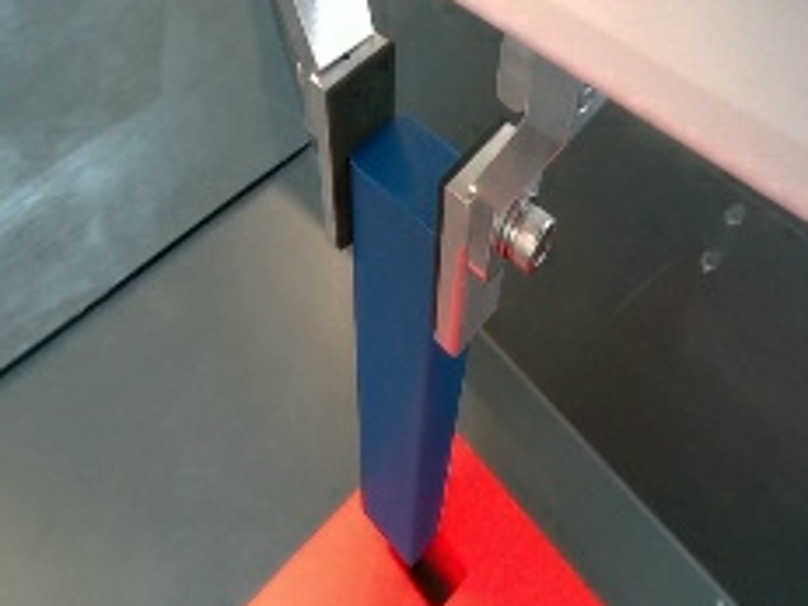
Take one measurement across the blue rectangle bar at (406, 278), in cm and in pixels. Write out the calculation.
True span ~ 14.6 cm
Edges: (401, 120), (416, 554)
Apparent span = sqrt((416 - 401)**2 + (554 - 120)**2) = 434 px
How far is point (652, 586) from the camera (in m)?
0.30
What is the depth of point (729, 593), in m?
0.30
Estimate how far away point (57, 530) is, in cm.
34.5
